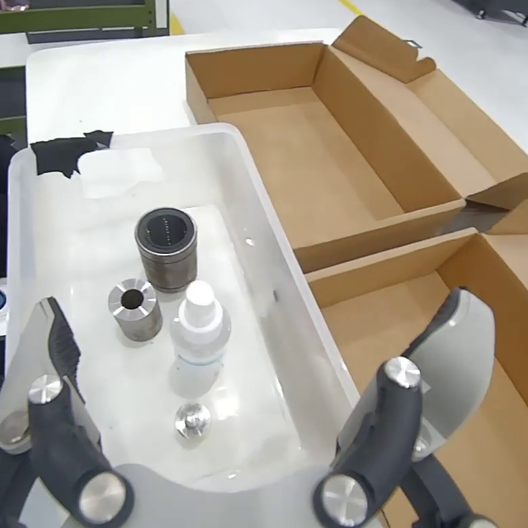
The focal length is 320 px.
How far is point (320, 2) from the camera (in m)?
2.177
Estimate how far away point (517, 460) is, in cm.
26.3
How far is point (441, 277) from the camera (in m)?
0.349
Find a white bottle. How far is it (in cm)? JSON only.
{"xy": [202, 323], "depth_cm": 18.1}
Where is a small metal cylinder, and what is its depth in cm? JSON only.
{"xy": [166, 234], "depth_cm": 29.5}
